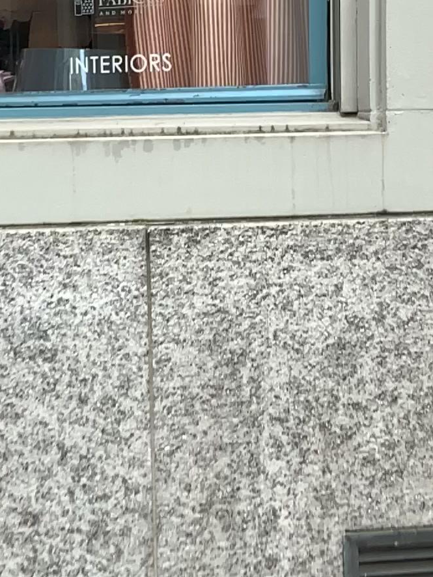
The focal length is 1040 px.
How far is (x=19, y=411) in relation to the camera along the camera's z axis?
1.74 m

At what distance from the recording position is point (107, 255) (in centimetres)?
172

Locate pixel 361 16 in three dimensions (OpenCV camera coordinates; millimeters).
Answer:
(250, -467, 1755)

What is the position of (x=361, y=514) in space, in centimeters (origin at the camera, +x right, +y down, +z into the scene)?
(25, 38, 182)

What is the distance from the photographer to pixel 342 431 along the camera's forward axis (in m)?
1.80

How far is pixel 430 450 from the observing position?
1.82 meters

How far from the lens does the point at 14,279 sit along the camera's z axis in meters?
1.70

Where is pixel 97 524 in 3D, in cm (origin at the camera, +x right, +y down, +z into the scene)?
(-20, 39, 177)

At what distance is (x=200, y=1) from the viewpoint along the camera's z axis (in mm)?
2119

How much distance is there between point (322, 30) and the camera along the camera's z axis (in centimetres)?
185

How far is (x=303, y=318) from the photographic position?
176cm

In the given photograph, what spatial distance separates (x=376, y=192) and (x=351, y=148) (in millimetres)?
86

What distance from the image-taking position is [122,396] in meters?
1.75
